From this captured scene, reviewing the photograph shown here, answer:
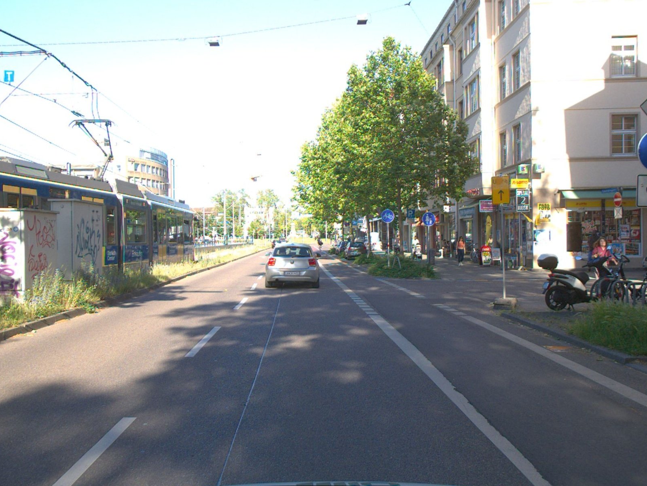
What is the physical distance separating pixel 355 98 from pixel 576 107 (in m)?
10.2

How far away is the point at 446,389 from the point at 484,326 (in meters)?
5.53

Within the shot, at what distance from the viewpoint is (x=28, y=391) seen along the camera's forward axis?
6.34 meters

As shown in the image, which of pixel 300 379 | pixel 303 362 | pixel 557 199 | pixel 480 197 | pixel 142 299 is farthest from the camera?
pixel 480 197

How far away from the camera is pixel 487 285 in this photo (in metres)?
23.2

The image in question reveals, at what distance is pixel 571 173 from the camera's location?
99.3 feet

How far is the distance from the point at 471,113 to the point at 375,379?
3411 centimetres

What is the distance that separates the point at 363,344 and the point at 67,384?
4416 mm

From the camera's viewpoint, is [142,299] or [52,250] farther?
[142,299]

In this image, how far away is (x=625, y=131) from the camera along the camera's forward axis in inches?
1194

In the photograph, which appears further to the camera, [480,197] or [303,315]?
[480,197]

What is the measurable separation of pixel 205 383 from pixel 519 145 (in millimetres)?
29049

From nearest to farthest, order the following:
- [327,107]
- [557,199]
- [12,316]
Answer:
[12,316] < [557,199] < [327,107]

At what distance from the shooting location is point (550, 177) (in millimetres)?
29633

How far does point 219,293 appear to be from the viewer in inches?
751

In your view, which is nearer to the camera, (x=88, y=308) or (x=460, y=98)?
(x=88, y=308)

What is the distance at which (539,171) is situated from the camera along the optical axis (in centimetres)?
2982

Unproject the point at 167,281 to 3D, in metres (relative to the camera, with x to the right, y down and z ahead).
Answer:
(-5.42, 1.26, 22.58)

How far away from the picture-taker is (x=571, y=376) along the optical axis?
747 cm

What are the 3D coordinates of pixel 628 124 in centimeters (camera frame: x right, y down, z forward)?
(1462, -543, 3148)

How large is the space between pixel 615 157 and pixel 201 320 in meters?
24.1

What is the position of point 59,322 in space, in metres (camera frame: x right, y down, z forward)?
(-4.74, 1.37, 11.64)

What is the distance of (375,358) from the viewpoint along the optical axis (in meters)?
8.45
